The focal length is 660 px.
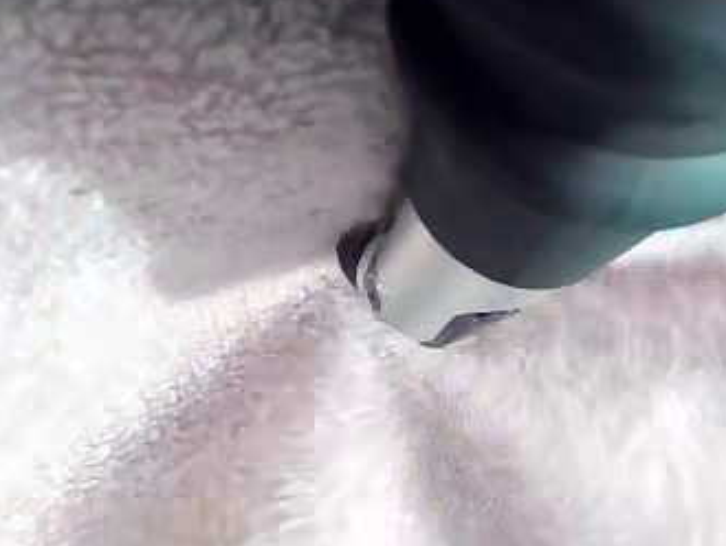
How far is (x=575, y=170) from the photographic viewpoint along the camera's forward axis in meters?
0.075

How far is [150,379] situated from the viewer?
0.110m

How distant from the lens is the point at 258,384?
112 mm

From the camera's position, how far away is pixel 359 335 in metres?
0.110

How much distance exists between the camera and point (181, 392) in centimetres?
11.2

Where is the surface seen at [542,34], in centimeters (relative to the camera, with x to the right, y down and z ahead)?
(1.8, -2.4, 6.4)

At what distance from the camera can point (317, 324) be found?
108mm

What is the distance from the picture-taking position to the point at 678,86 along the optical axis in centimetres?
6.2

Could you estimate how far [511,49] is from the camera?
0.068m

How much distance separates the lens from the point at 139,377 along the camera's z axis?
4.30 inches
